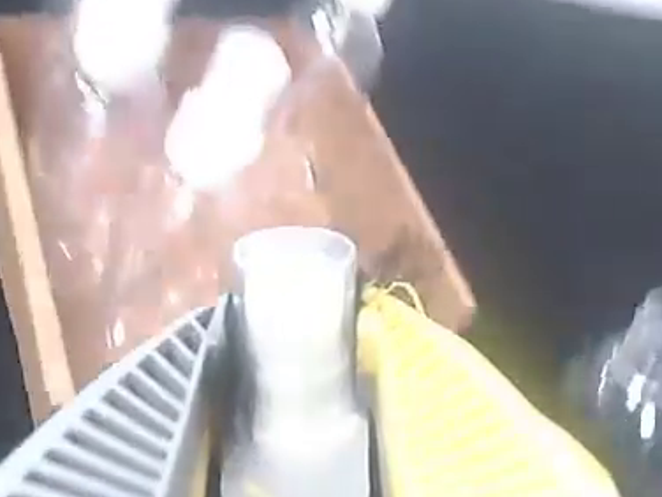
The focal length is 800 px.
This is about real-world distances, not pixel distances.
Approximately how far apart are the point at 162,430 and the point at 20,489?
18 millimetres

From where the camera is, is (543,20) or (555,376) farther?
(543,20)

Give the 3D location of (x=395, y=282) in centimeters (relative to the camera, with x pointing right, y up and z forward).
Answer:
(2.8, -1.5, 34.4)

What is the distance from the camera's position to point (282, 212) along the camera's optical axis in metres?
0.369

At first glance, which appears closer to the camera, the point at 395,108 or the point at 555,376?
the point at 555,376

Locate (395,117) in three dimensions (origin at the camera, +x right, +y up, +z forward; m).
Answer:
(0.036, 0.073, 0.441)

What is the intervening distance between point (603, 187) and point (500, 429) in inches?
16.13

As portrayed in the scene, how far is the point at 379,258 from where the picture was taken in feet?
1.156

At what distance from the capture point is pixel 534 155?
0.469 metres

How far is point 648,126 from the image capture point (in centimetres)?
53.4

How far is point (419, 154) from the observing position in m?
0.432

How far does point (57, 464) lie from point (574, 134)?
1.494 feet

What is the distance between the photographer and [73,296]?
0.309m

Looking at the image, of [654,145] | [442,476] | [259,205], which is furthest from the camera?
[654,145]

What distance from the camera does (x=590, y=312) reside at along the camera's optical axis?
1.353 feet

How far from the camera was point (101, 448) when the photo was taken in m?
0.093

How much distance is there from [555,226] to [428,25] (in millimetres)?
159

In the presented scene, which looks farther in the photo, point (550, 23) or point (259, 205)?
point (550, 23)

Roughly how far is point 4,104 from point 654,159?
1.304 feet

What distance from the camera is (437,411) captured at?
3.95 inches

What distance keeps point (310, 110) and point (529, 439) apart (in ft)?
0.995

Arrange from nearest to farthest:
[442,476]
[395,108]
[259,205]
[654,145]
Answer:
[442,476] → [259,205] → [395,108] → [654,145]

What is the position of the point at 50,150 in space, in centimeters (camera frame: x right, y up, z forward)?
(-11.4, 4.0, 32.6)
